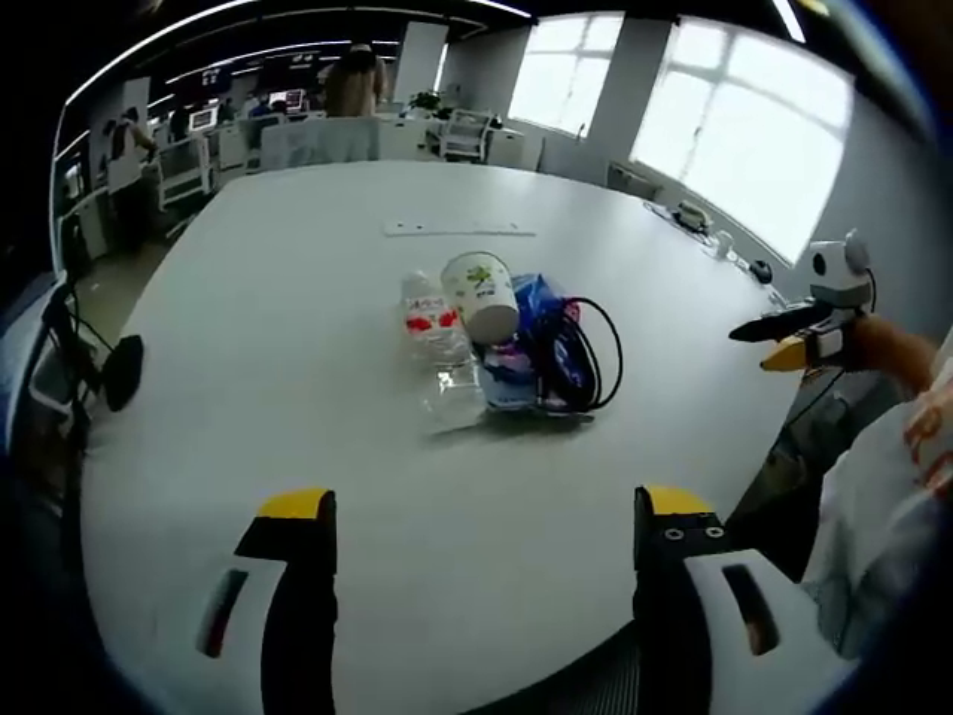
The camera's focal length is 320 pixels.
The true width of the white paper cup at (483,295) is 6 centimeters.
The nearer to the camera, of the white table at (297,298) and the flat white strip at (457,230), is the white table.
Between the white table at (297,298) and the flat white strip at (457,230), the distance is 31 centimeters.
